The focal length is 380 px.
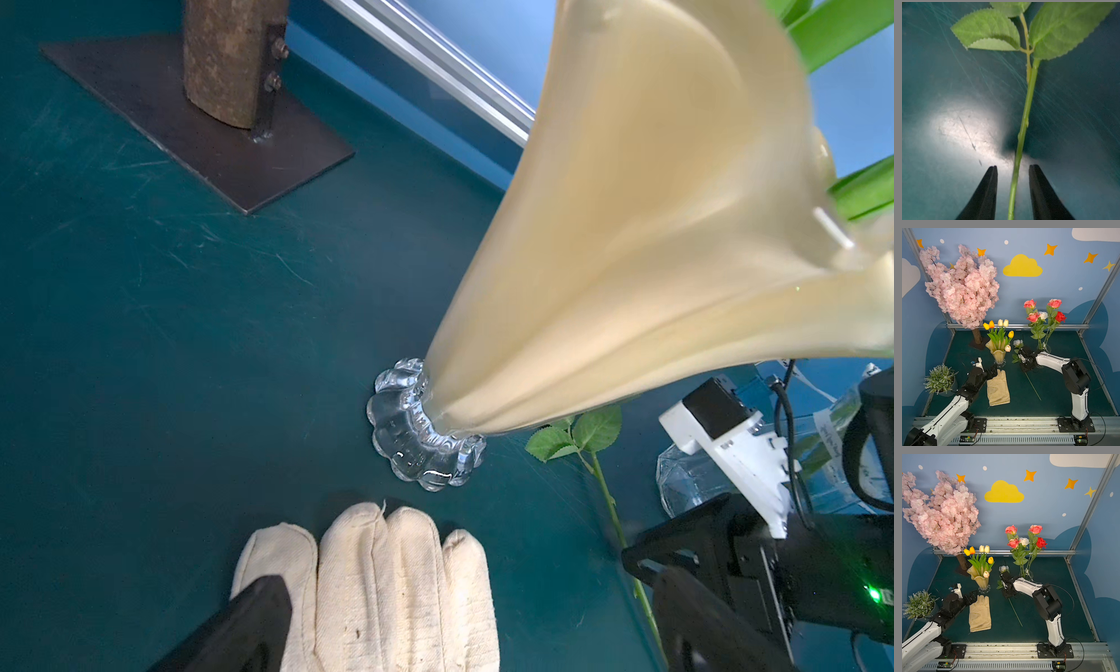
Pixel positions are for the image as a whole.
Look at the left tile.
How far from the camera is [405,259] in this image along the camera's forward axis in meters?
0.322

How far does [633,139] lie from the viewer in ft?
0.285

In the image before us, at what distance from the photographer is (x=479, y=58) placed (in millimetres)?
407

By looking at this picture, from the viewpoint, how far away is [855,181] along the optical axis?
0.121 meters

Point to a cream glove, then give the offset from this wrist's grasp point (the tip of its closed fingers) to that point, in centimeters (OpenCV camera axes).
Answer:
(385, 583), offset (-3.7, 6.0, 9.3)

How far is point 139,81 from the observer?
27.4 centimetres

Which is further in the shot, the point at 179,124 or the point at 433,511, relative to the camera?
the point at 179,124

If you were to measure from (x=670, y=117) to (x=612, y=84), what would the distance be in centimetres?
1.5

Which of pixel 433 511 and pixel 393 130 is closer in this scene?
pixel 433 511

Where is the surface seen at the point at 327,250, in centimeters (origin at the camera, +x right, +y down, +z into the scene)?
(-8.7, -5.8, 28.7)

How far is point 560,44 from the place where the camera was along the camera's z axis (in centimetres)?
9.0

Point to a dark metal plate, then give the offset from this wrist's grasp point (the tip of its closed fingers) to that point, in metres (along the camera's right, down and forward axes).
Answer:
(194, 115), offset (-0.181, -0.197, 0.190)

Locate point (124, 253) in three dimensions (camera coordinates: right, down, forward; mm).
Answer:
(-172, -41, 217)

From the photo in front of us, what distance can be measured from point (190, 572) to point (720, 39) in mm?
238

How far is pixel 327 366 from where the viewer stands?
0.241m

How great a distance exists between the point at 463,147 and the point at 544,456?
33.5cm

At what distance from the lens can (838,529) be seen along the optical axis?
7.13 inches

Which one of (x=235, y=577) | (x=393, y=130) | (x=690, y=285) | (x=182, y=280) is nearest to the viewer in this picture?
(x=690, y=285)

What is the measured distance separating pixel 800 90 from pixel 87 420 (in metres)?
0.256
